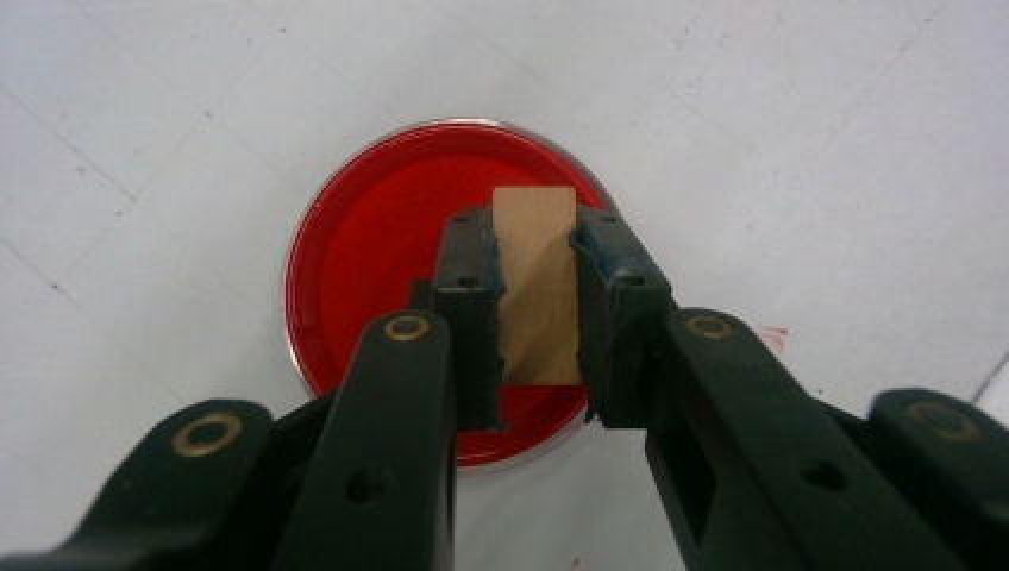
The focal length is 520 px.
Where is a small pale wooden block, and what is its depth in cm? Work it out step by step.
Position in the image: (534, 208)
Edge pixels: (533, 189), (538, 384)
Span in the image = √((538 − 533)² + (384 − 189)²) = 195 px
Actual span ≈ 3.7 cm
Distance = focal length × actual span ÷ span in the image = 520 × 3.7 ÷ 195 = 9.9 cm
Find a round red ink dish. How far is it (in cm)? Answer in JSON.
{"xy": [424, 172], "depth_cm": 11.8}
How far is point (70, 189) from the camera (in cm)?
13.7
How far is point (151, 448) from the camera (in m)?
0.057
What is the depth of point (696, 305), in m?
0.123
